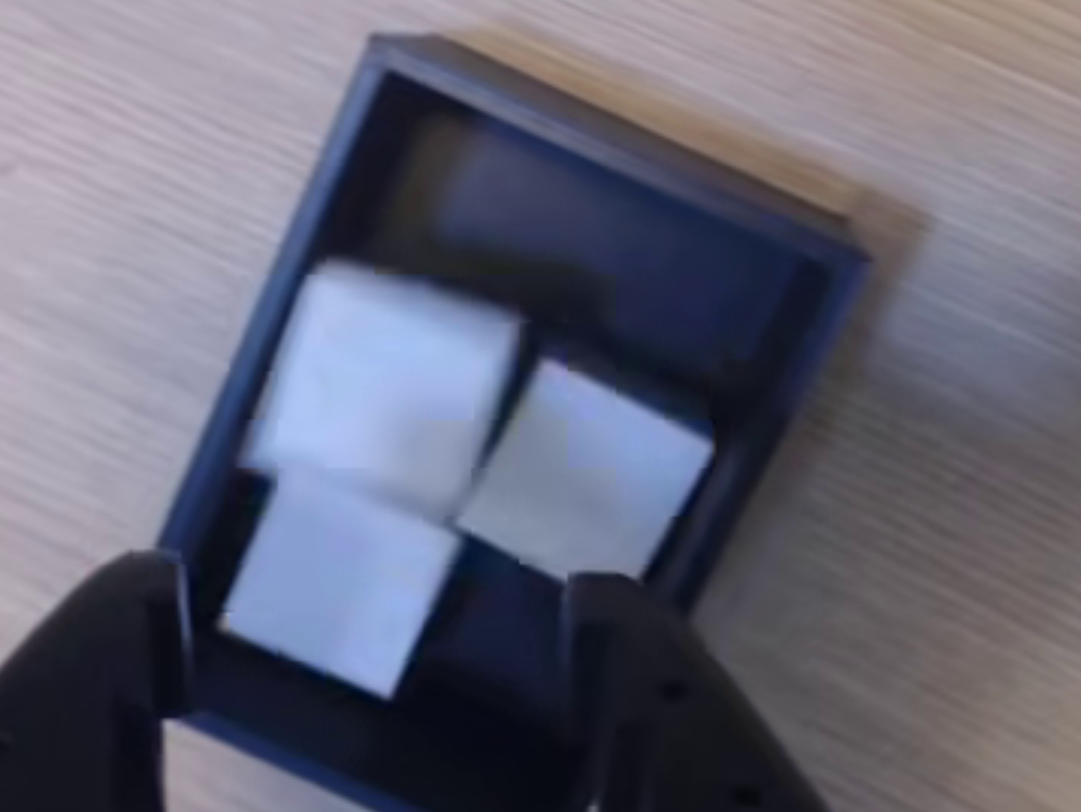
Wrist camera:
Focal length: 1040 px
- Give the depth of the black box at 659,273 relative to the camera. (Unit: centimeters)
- 12.9 centimeters.
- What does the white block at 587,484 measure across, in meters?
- 0.022 meters.
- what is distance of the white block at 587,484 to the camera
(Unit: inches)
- 4.7 inches.
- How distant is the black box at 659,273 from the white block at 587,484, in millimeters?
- 29 millimeters.
